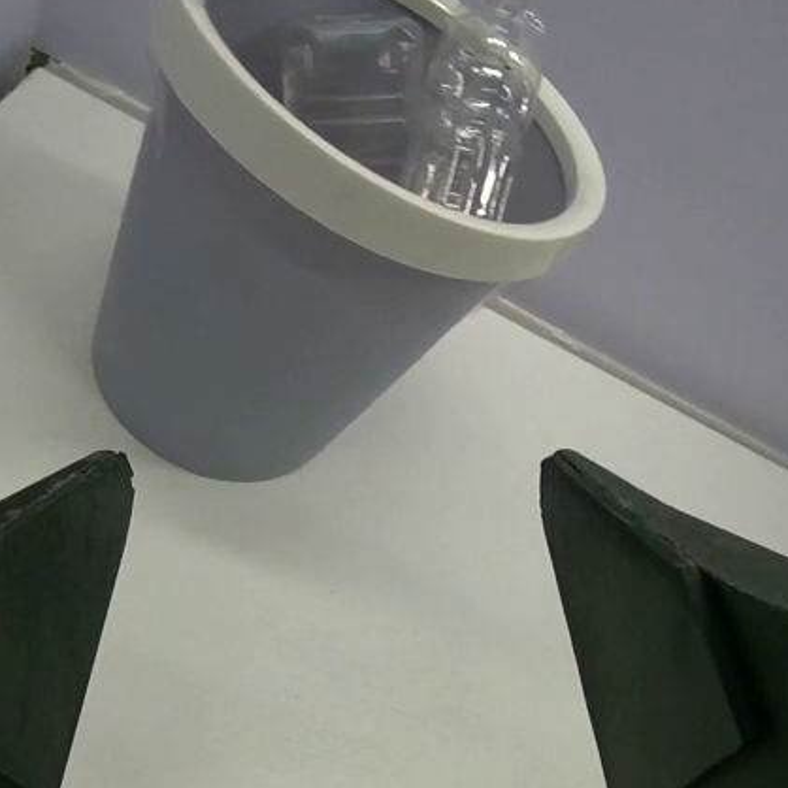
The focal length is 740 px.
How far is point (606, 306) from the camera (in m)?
0.821
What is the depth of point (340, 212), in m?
0.304
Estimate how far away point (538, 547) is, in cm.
60.8
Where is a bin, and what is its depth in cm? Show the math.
Pixel: (281, 279)
Endpoints: (135, 176), (558, 252)
Size in the image = √((558 - 135)² + (252 - 176)²) = 430 px
Real size ≈ 21.7 cm
Distance from the camera = focal length × real size / size in the image = 740 × 21.7 / 430 = 37.3 cm
